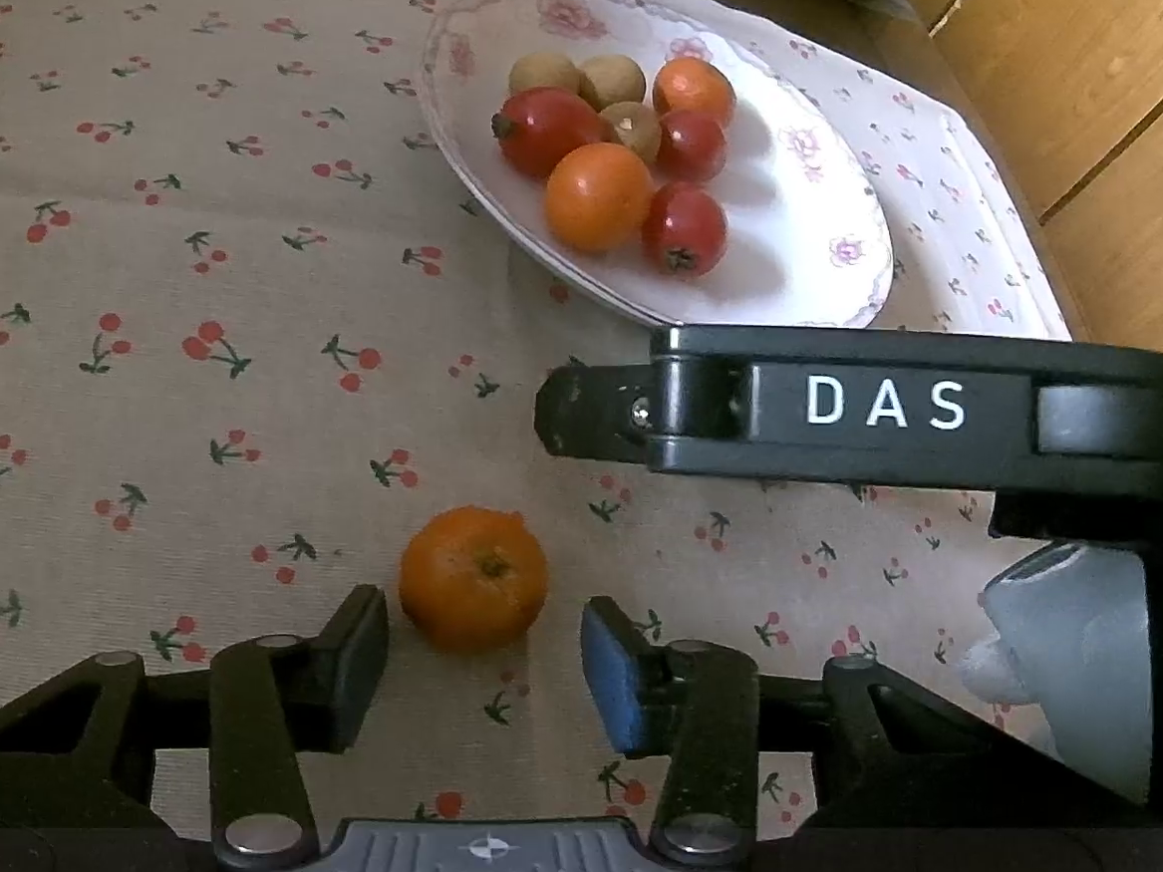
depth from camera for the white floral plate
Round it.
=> Approximately 26 centimeters
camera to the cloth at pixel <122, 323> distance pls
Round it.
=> Approximately 18 centimeters
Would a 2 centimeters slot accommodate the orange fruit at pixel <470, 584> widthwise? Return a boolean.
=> False
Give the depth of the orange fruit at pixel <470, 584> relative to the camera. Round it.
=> Approximately 16 centimeters
